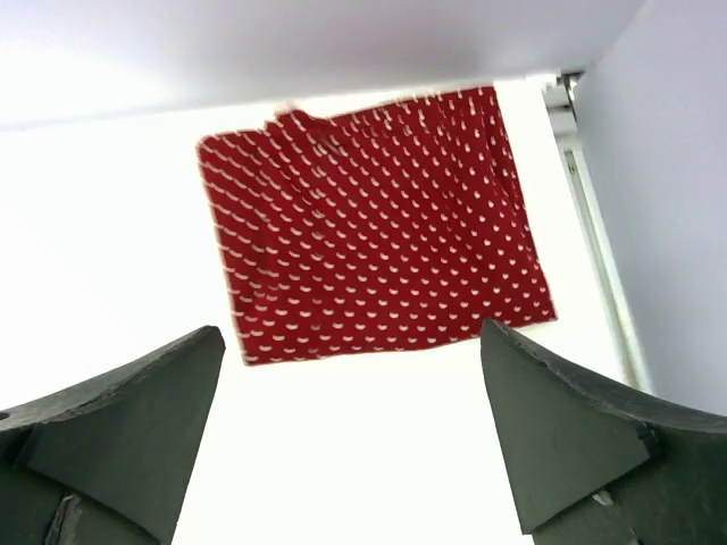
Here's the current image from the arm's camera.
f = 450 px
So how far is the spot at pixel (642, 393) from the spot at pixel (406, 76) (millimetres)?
357 mm
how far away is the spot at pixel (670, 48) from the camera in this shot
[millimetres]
325 mm.
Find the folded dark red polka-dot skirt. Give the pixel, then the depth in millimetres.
(375, 221), 345 mm
